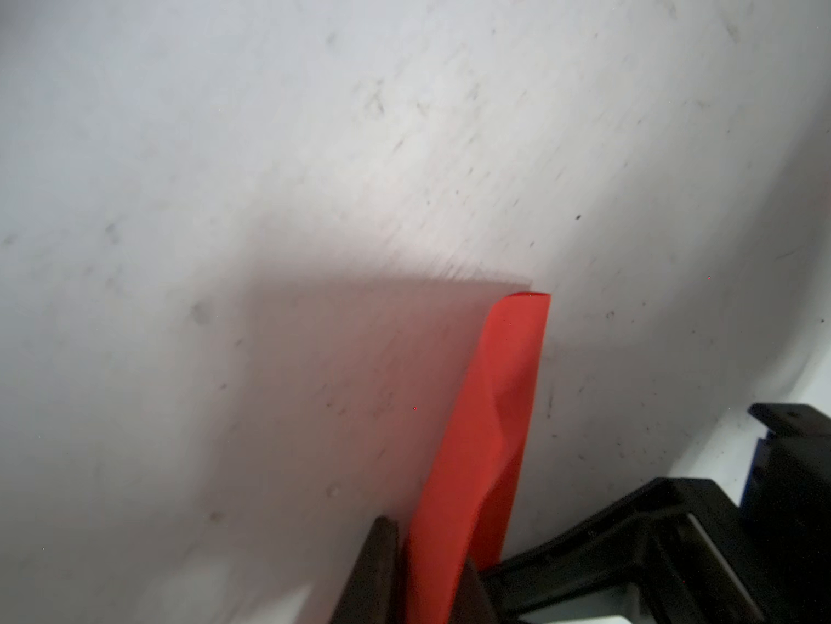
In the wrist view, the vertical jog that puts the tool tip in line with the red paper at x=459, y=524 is 1 cm up.
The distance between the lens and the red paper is 8 cm.
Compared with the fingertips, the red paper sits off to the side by 1 cm to the right.
